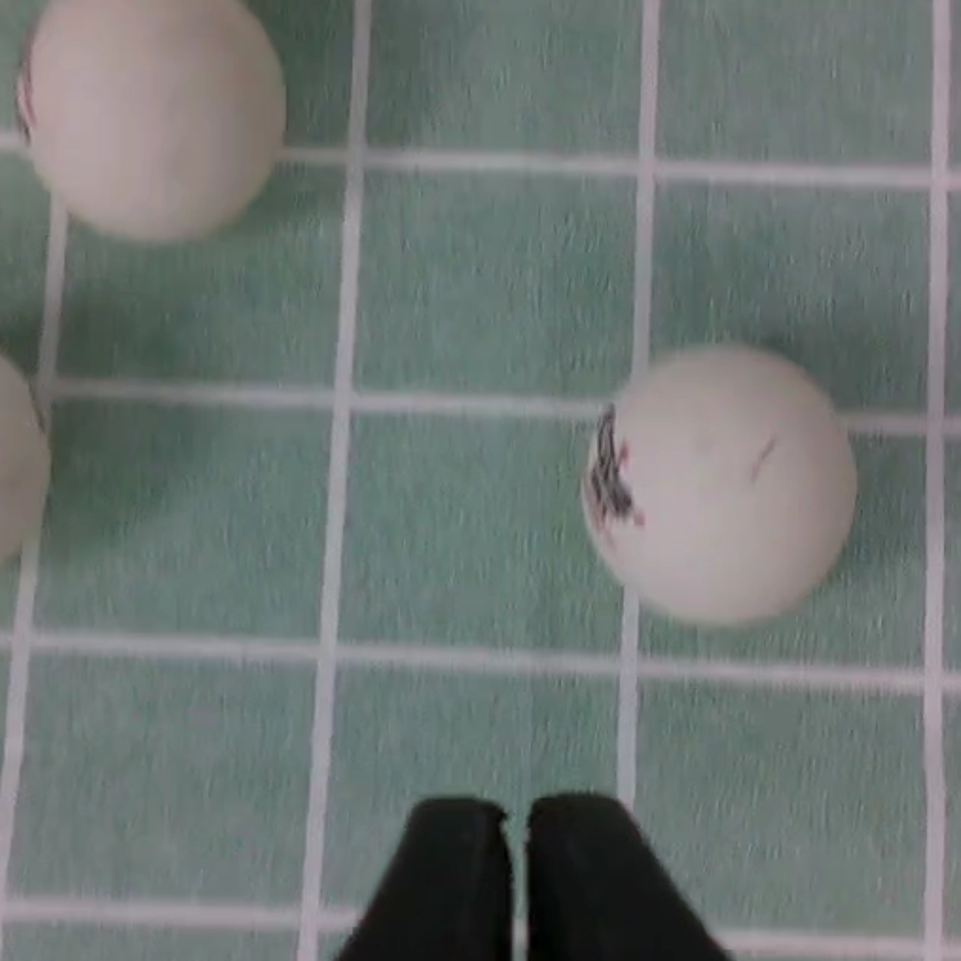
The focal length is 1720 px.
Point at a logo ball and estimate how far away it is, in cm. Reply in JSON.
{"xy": [725, 484], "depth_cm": 24.3}
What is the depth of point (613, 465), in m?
0.25
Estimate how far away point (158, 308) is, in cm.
27.4
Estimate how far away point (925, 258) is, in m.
0.28
